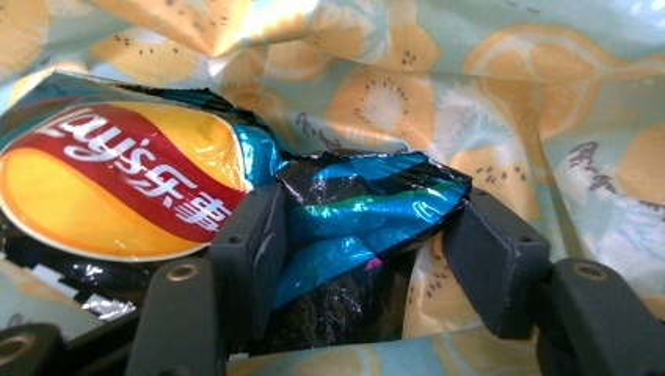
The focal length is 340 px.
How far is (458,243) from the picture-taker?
0.09m

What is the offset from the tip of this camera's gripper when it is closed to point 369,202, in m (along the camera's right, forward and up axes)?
(0.000, -0.026, 0.004)

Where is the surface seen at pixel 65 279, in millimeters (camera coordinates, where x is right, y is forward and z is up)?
(-62, 79, -21)

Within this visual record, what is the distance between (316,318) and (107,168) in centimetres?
7.3

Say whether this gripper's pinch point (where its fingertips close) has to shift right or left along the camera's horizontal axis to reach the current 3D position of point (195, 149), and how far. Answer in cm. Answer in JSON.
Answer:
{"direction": "left", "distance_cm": 4.5}

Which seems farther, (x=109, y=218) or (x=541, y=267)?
(x=109, y=218)

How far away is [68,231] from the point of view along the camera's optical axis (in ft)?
0.26

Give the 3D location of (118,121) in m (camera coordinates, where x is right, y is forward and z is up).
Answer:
(-0.064, 0.100, 0.020)

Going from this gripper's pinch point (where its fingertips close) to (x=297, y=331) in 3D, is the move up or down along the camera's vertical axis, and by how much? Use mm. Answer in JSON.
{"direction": "down", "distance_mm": 29}

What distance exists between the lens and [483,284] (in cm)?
7.9

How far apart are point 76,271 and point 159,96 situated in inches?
2.39

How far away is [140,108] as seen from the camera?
105 mm

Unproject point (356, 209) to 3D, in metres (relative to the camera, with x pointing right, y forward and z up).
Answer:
(0.006, 0.087, -0.005)

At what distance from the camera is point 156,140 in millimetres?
100

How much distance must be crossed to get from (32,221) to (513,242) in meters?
0.11

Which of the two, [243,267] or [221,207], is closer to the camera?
[243,267]

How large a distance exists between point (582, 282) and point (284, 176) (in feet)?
0.22

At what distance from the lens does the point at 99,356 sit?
58 millimetres

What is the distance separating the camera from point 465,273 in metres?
0.09

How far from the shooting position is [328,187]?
89 mm

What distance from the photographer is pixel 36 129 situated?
0.09m

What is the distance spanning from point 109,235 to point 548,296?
9.8cm

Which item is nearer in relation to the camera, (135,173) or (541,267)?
(541,267)

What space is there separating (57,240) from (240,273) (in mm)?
49

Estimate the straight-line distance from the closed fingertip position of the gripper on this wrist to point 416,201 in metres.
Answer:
0.03
